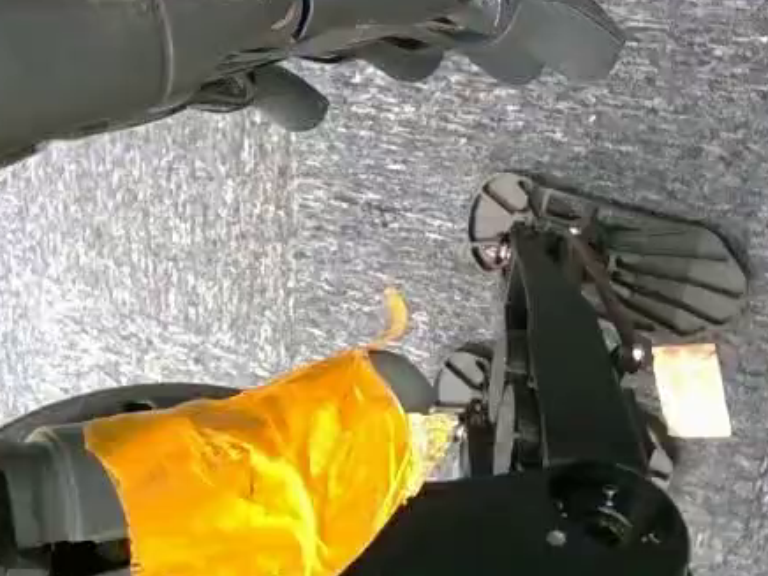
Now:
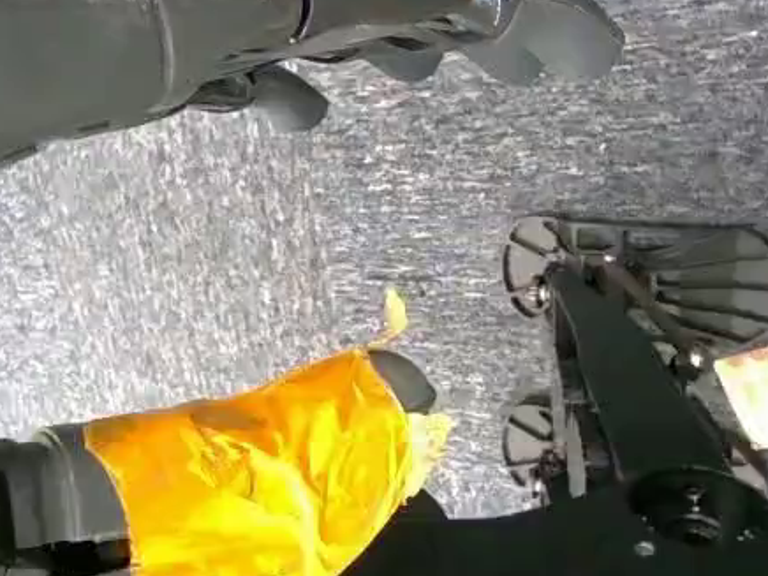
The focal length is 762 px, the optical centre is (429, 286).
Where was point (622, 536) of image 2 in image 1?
[537, 522]
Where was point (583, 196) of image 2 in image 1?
[563, 163]
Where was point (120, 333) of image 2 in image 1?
[71, 200]
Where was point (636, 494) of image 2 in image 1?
[557, 480]
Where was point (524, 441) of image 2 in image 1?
[455, 385]
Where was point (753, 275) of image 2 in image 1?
[707, 274]
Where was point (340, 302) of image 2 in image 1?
[302, 215]
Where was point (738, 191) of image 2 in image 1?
[713, 190]
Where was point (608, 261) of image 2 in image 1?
[573, 233]
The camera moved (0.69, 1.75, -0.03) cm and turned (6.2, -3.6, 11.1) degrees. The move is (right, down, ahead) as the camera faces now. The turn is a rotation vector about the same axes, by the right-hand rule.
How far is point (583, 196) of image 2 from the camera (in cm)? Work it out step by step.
Same point in image 1: (563, 163)
Lens distortion: small
Without the rotation = (563, 163) rotated by (-6.2, 3.6, -11.1) degrees = (592, 217)
Parallax in y = 217 - 196 = 21 px
Pixels from centre = 217 - 286 = -69 px
Depth = (focal length * move down - pixels from centre * move ahead) / parallax = (762 * 1.75 - (-69) * (-0.03)) / 21 = (1333.5 - 2.07) / 21 = 1331.43 / 21 = 63.4 cm
